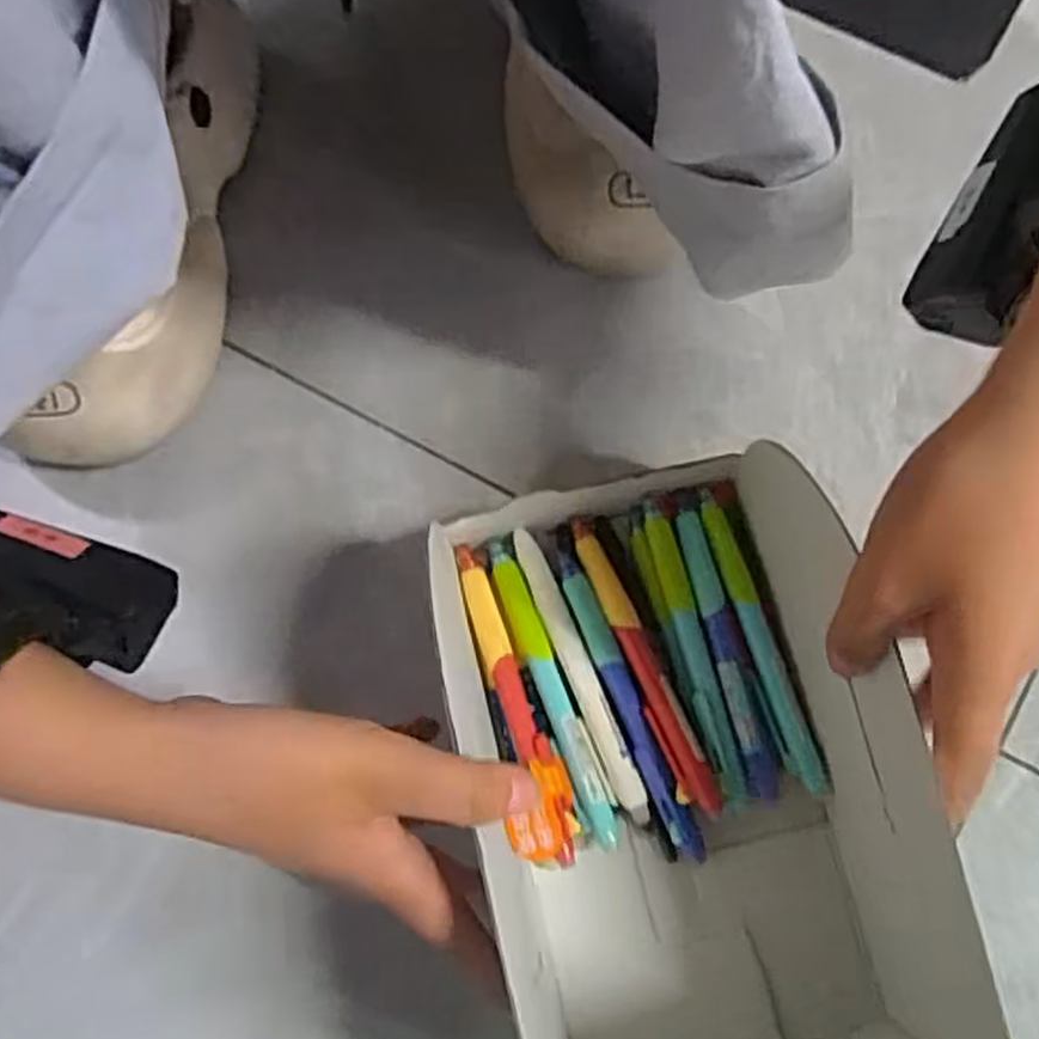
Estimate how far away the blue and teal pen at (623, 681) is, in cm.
38.9
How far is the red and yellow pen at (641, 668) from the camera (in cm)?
38.6
